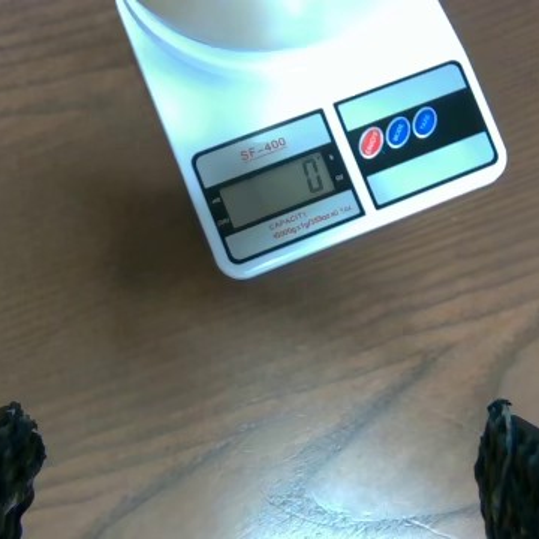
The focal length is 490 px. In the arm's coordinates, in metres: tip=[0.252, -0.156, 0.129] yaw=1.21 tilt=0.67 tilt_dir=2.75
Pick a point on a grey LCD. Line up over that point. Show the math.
Grey LCD: pixel (274, 189)
Where the gripper would land: (252, 402)
Error right in the image ≈ 0.008 m
Error up in the image ≈ 0.097 m
Image right, in the arm's axes = (cos(yaw), sin(yaw)) = (cos(1.21), sin(1.21)) = (0.353, 0.936)
Image up, in the arm's axes = (-sin(yaw), cos(yaw)) = (-0.936, 0.353)
Move = error right × image right + error up × image up = 0.008 × (0.353, 0.936) + 0.097 × (-0.936, 0.353) = (-0.088, 0.042) m
New position = tip + move = (0.252, -0.156) + (-0.088, 0.042) = (0.164, -0.114) m
Length of the move = √((-0.088)² + 0.042²) = 0.098 m
Lined up to begin with (within 0.02 m)? 0.098 ≥ 0.02, so no
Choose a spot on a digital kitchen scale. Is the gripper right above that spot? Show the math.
Digital kitchen scale: pixel (437, 165)
Where the gripper would land: (252, 402)
Error right in the image ≈ 0.087 m
Error up in the image ≈ 0.111 m
Image right, in the arm's axes = (cos(yaw), sin(yaw)) = (cos(1.21), sin(1.21)) = (0.353, 0.936)
Image up, in the arm's axes = (-sin(yaw), cos(yaw)) = (-0.936, 0.353)
Move = error right × image right + error up × image up = 0.087 × (0.353, 0.936) + 0.111 × (-0.936, 0.353) = (-0.073, 0.121) m
New position = tip + move = (0.252, -0.156) + (-0.073, 0.121) = (0.179, -0.035) m
Length of the move = √((-0.073)² + 0.121²) = 0.141 m
Lined up (within 0.02 m)? 0.141 ≥ 0.02, so no
